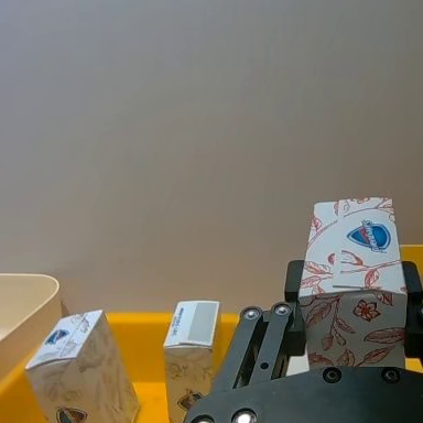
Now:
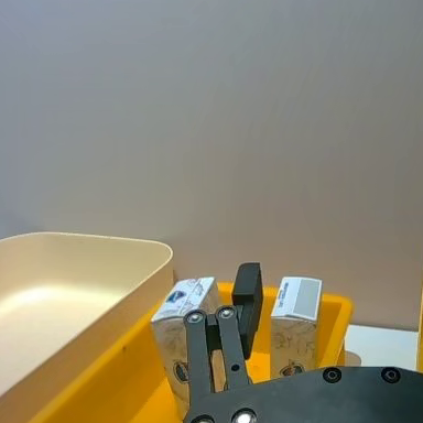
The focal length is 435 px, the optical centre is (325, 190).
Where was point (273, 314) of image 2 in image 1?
[166, 343]
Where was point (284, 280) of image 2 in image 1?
[180, 305]
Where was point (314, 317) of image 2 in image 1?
[209, 342]
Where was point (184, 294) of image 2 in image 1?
[66, 333]
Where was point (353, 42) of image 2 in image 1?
[239, 58]
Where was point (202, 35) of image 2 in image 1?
[77, 51]
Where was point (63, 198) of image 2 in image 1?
out of view
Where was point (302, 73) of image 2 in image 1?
[189, 90]
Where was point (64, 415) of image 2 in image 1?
out of view
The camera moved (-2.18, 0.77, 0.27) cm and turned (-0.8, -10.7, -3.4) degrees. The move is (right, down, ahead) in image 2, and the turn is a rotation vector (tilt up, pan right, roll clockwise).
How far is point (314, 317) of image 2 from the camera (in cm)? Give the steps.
Same point in image 1: (209, 342)
Lens distortion: small
Corrected for the turn = (209, 342) rotated by (0.8, 10.7, 3.4) degrees = (285, 326)
Parallax in x = 285 − 314 = -29 px
Pixels from centre = 285 − 325 = -40 px
Depth = (focal length × move right − pixels from centre × move ahead) / parallax = (435 × (-2.18) − (-40) × 0.27) / (-29) = (-948.3 − (-10.8)) / (-29) = -937.5 / (-29) = 32.3 cm
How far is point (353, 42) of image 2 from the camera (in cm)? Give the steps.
Same point in image 1: (239, 58)
Lens distortion: small
Corrected for the turn = (239, 58) rotated by (0.8, 10.7, 3.4) degrees = (329, 51)
Parallax in x = 329 − 353 = -24 px
Pixels from centre = 329 − 325 = 4 px
Depth = (focal length × move right − pixels from centre × move ahead) / parallax = (435 × (-2.18) − 4 × 0.27) / (-24) = (-948.3 − 1.08) / (-24) = -949.38 / (-24) = 39.6 cm
